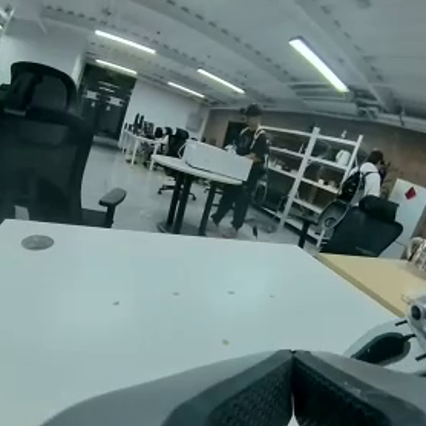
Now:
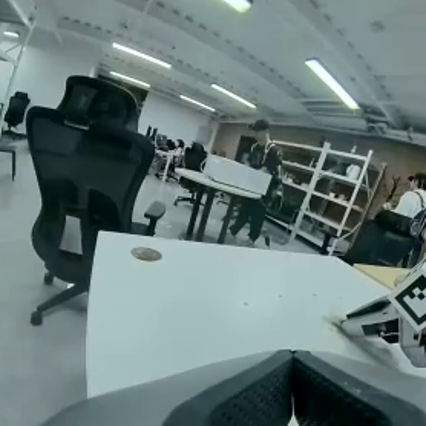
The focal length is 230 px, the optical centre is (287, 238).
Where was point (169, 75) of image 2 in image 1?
[156, 62]
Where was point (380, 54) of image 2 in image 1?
[369, 33]
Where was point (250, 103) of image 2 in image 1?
[238, 88]
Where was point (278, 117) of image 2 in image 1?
[267, 102]
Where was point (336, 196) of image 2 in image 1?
[325, 183]
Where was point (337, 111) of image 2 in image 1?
[327, 94]
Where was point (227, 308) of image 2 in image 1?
[91, 307]
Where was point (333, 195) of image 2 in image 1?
[322, 182]
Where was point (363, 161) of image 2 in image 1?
[353, 146]
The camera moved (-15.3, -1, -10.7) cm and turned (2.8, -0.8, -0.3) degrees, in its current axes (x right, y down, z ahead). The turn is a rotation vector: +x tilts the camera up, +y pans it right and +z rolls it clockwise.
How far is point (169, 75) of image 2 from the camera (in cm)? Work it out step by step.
Match in image 1: (156, 62)
Lens distortion: too large to triangulate
Depth by eye: about 455.9 cm
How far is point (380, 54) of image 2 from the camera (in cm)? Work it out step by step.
Match in image 1: (369, 33)
Lens distortion: too large to triangulate
Depth by eye: about 225.4 cm
